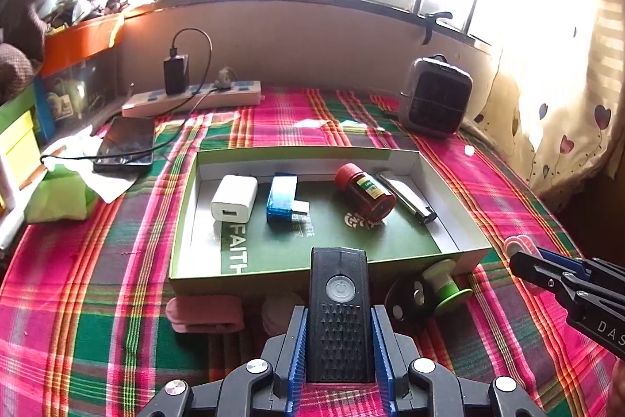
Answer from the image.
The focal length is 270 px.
> In the photo, is the phone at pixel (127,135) right or left of the red bottle?
(A) left
(B) right
(A)
> The shallow box at pixel (254,259) stays where it is. Does the phone need to be moved left or right to reach it?
(A) right
(B) left
(A)
> Image question: is the phone up or down from the red bottle?
(A) down
(B) up
(B)
> Please state how far the white charger block at pixel (232,201) has to travel left/right, up/down and forward/back, in directions relative to the camera, to get to the red bottle at pixel (373,199).
(A) left by 11.3 cm, up by 0.3 cm, forward by 2.2 cm
(B) right by 11.3 cm, up by 0.3 cm, forward by 2.2 cm
(B)
